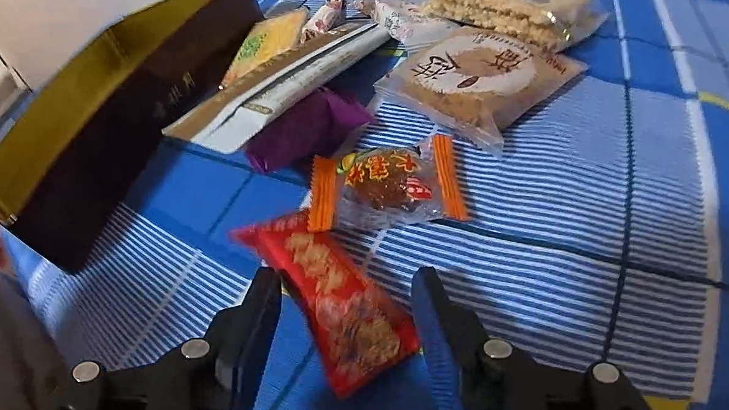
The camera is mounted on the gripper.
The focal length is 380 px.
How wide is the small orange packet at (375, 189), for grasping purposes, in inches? The span of the small orange packet at (375, 189) from edge to edge is 1.2 in.
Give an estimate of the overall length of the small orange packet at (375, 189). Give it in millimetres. The maximum extent of the small orange packet at (375, 189) is roughly 57 mm.
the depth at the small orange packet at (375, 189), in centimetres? The small orange packet at (375, 189) appears at a camera distance of 14.2 cm.
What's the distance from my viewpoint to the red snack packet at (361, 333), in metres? From where the picture was taken, the red snack packet at (361, 333) is about 0.109 m away.
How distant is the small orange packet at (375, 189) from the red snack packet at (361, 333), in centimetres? Measured point to point, the red snack packet at (361, 333) and the small orange packet at (375, 189) are 5.5 cm apart.
